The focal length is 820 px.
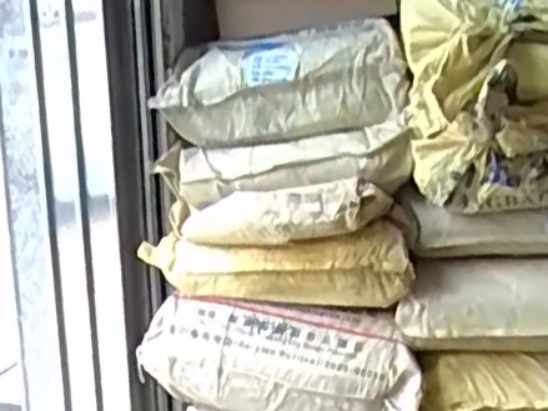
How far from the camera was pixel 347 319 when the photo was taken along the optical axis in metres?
1.308

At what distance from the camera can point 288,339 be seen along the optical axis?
1.323 meters

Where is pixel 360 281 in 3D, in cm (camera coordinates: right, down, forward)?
(13.2, 11.7, 125.4)

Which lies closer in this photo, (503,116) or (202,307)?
(503,116)

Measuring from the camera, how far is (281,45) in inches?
50.73

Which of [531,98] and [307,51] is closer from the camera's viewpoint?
[531,98]

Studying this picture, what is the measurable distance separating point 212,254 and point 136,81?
30.5 cm

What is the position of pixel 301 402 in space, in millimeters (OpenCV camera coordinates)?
(45, 321, 1325)

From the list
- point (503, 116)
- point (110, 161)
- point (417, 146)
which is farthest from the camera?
point (110, 161)

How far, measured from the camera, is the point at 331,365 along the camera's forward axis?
1301mm

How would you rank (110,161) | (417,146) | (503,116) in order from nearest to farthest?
(503,116) → (417,146) → (110,161)

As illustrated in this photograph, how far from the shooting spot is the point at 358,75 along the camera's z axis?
1.285 metres

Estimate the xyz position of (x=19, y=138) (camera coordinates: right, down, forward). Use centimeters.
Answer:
(-43.5, -11.5, 138.8)

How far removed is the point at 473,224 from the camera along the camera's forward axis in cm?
124.5

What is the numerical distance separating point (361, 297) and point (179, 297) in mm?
301

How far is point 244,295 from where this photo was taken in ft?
4.265

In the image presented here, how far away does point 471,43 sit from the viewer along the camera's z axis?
1.114m

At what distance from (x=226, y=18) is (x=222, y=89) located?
1.104ft

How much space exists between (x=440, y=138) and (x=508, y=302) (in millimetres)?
267

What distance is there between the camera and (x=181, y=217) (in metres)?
1.327

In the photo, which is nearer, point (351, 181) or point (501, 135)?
point (501, 135)

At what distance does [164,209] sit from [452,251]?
468 millimetres

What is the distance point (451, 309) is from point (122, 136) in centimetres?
58.8
